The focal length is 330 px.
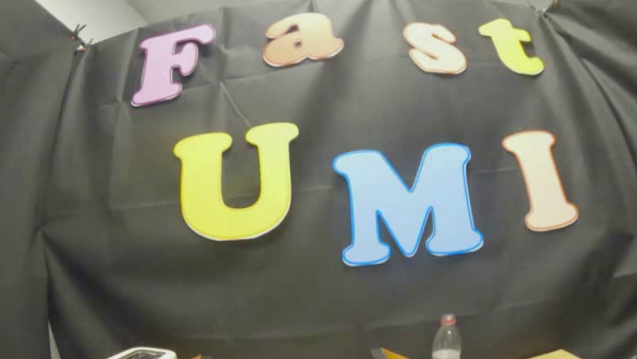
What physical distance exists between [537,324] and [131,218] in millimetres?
1171

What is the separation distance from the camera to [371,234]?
769 millimetres

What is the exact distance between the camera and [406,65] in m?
0.903

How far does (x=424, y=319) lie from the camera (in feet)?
2.271

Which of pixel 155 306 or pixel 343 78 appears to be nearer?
pixel 155 306

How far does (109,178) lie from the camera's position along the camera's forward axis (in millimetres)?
847

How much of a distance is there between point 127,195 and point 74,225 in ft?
0.776

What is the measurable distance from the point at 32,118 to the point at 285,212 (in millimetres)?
990

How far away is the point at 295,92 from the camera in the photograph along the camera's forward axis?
0.898m

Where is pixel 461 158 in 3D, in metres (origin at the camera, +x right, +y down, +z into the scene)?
(0.377, -0.070, 0.805)

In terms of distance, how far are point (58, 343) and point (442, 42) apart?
5.549 feet

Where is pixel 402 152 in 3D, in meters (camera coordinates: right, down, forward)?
(0.219, -0.082, 0.826)

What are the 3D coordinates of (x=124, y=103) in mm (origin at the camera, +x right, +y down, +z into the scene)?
(-637, -311, 933)

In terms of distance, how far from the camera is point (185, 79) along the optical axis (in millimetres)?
944

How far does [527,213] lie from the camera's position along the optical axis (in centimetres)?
73.7

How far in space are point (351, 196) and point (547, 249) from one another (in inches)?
22.26

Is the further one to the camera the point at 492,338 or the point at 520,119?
the point at 520,119

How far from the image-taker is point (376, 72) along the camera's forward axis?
90.2 centimetres

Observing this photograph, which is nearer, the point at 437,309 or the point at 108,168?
the point at 437,309

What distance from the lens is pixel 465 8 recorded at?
3.181ft

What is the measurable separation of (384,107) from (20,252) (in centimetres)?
116.6
